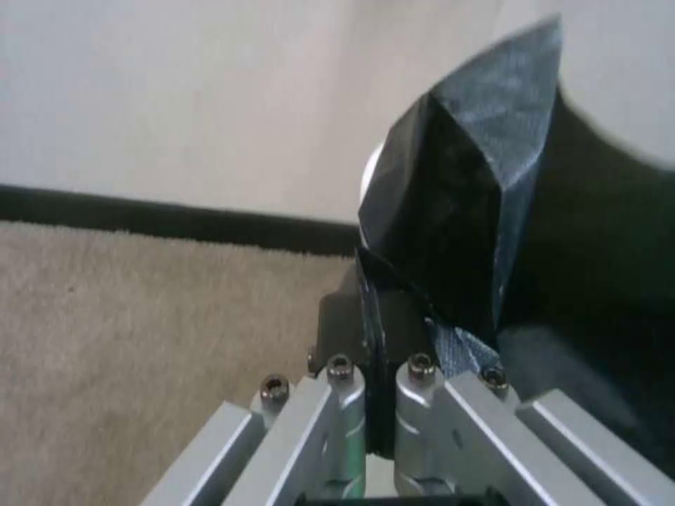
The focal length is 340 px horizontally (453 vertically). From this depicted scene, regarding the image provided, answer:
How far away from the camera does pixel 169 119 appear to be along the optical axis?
0.493 meters

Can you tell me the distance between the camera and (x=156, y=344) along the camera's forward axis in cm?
47.3

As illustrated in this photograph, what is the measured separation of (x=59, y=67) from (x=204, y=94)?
0.189 meters

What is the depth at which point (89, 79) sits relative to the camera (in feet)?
1.510

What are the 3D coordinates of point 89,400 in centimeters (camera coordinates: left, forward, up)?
(30.4, 41.6, -13.4)

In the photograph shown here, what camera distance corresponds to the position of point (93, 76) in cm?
45.9

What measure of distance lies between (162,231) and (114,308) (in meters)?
0.133

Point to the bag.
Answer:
(464,210)

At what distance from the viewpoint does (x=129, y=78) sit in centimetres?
46.1

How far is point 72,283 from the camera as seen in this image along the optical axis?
50.6 centimetres

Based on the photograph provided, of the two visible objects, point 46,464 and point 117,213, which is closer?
point 46,464

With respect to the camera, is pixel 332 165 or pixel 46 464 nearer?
pixel 46 464

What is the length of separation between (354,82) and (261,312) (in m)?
0.290

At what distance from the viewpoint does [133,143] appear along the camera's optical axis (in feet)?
1.681

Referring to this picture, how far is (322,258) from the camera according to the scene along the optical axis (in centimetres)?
62.1

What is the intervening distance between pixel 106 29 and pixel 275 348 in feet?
1.251

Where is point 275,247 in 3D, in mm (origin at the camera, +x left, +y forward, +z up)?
(109, 611, 12)
